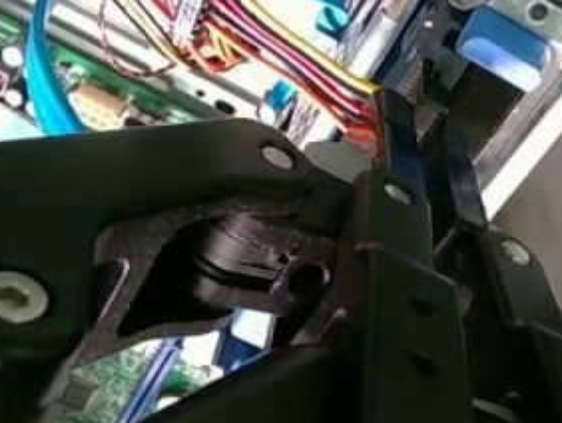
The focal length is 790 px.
- Estimate the camera's range to the surface at (495, 356). (Unit: cm)
= 10.6
- Depth ordering question: the surface at (0, 346) in front of the surface at (240, 8) relative to the camera?
= Yes.
- Say the depth of the surface at (443, 220). (Unit: cm)
= 13.2
